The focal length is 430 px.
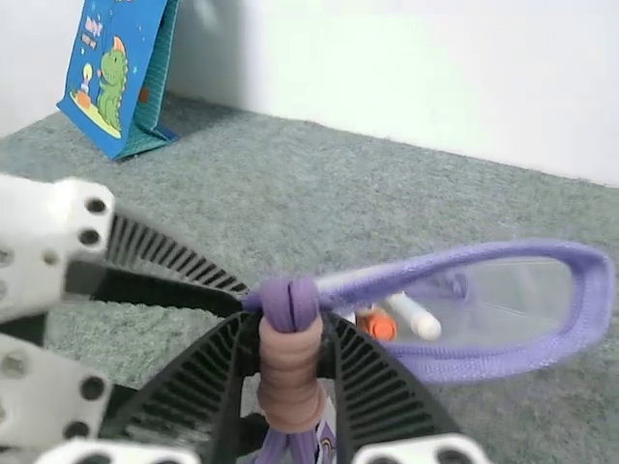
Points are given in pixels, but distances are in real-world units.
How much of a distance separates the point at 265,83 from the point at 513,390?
47.8 cm

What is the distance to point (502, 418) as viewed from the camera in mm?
268

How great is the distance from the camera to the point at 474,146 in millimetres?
496

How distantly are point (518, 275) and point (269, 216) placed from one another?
0.767 ft

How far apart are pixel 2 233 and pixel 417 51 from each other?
45.3 cm

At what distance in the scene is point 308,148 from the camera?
53.7 centimetres

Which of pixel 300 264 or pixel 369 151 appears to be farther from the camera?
pixel 369 151

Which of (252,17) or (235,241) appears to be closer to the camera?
(235,241)

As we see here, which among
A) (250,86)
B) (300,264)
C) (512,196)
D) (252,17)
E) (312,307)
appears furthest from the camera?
(250,86)

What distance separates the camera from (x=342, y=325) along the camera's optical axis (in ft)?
0.38

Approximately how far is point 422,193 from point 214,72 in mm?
366

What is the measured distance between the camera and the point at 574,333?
136 mm

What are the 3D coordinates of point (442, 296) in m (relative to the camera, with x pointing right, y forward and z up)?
(0.096, 0.340, -0.050)

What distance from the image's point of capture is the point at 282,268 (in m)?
0.38

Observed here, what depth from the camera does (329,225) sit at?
42.0 centimetres

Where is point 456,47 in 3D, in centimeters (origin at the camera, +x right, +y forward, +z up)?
(14.1, 45.0, 19.0)

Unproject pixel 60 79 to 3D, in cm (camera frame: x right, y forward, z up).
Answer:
(-48.7, 82.1, 28.7)

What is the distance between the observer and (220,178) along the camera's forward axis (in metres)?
0.50

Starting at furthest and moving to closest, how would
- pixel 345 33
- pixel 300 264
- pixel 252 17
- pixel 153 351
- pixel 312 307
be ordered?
pixel 252 17 > pixel 345 33 > pixel 300 264 > pixel 153 351 > pixel 312 307

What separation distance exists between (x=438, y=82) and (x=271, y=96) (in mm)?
233

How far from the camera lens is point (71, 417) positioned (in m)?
0.11

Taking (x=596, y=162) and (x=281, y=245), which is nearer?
(x=281, y=245)

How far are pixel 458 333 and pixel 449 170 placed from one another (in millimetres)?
223
